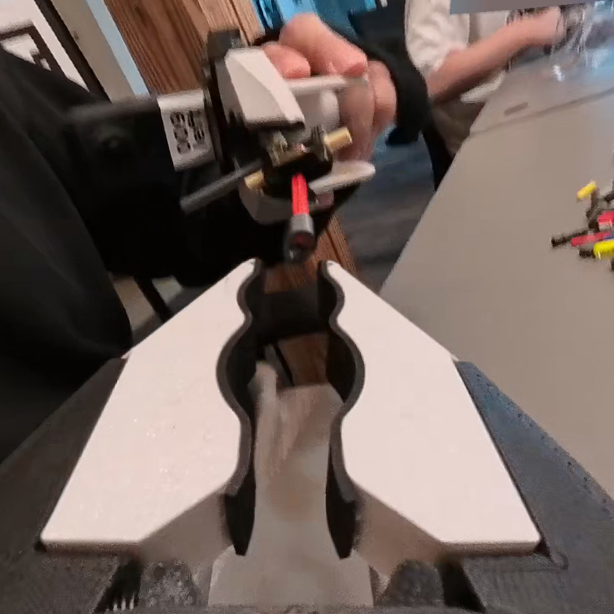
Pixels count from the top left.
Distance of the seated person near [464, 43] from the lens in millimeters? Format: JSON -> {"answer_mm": 1065}
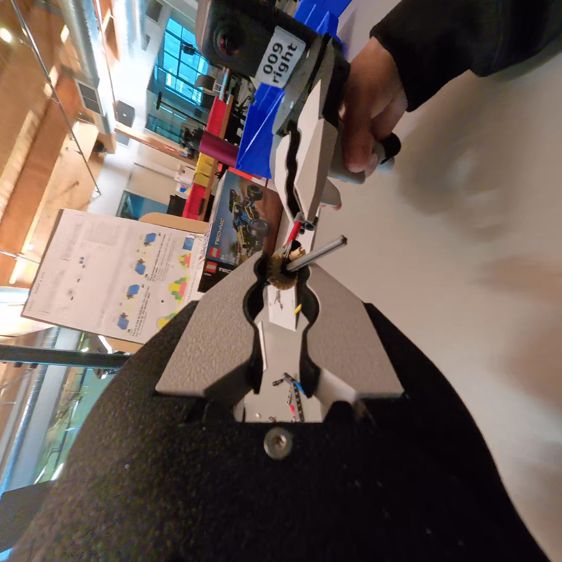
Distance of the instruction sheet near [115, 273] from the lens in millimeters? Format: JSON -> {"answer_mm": 571}
